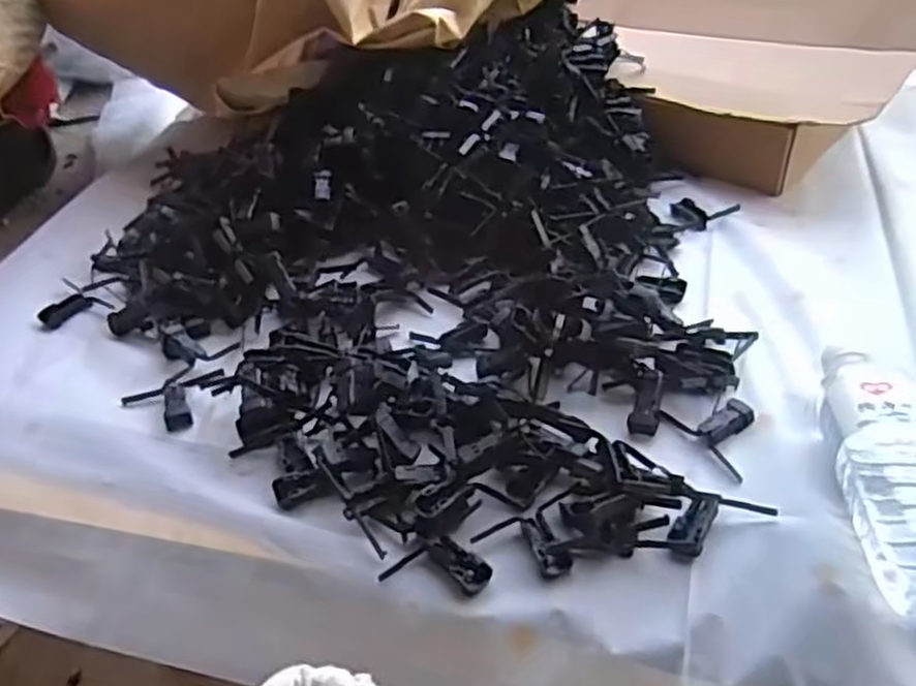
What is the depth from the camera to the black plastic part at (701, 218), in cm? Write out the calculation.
Edges: (671, 203), (737, 211)
Real size parallel to the image plane ≈ 7.0 cm
Apparent size = √((737 - 671)² + (211 - 203)²) = 66 px
Focal length ≈ 780 px
Depth = focal length · real size / apparent size = 780 · 7.0 / 66 = 82.7 cm
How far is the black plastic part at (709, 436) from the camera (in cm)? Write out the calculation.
Edges: (659, 410), (742, 479)
Real size parallel to the image plane ≈ 8.0 cm
Apparent size = √((742 - 659)² + (479 - 410)²) = 108 px
Depth = focal length · real size / apparent size = 780 · 8.0 / 108 = 57.8 cm
